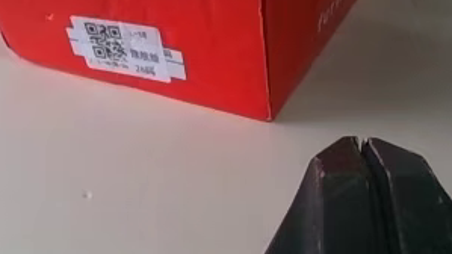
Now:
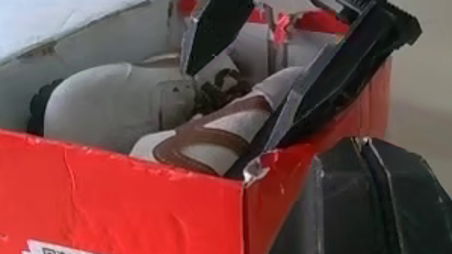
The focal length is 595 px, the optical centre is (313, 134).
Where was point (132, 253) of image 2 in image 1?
[164, 19]
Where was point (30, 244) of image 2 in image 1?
[73, 20]
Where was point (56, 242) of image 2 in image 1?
[96, 16]
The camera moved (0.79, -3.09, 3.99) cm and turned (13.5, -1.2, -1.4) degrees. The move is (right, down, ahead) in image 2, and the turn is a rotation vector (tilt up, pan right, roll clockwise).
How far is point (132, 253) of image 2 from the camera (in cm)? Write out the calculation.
Match in image 1: (164, 19)
Lens distortion: small
Corrected for the turn = (164, 19) rotated by (-13.5, 1.2, 1.4) degrees = (181, 157)
Parallax in y = 157 − 253 = -96 px
Pixels from centre = 157 − 134 = 23 px
Depth = (focal length × move down − pixels from centre × move ahead) / parallax = (595 × (-3.09) − 23 × 3.99) / (-96) = (-1838.55 − 91.77) / (-96) = -1930.32 / (-96) = 20.1 cm
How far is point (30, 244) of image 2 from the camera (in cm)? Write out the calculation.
Match in image 1: (73, 20)
Lens distortion: small
Corrected for the turn = (73, 20) rotated by (-13.5, 1.2, 1.4) degrees = (93, 156)
Parallax in y = 156 − 244 = -88 px
Pixels from centre = 156 − 134 = 22 px
Depth = (focal length × move down − pixels from centre × move ahead) / parallax = (595 × (-3.09) − 22 × 3.99) / (-88) = (-1838.55 − 87.78) / (-88) = -1926.33 / (-88) = 21.9 cm
